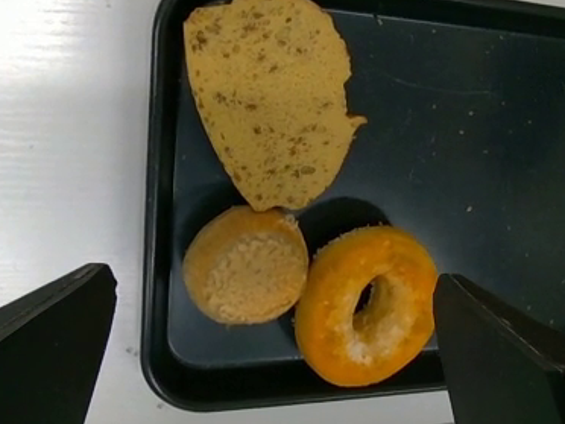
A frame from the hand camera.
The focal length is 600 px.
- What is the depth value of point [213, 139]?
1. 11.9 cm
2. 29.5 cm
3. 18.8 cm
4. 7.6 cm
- 2
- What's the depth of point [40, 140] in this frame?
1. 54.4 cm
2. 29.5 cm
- 2
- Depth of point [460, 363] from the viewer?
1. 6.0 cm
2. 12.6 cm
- 2
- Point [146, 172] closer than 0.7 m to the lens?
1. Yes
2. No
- 1
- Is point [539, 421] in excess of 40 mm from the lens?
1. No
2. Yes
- 2
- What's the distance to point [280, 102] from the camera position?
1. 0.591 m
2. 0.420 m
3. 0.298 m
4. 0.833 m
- 3
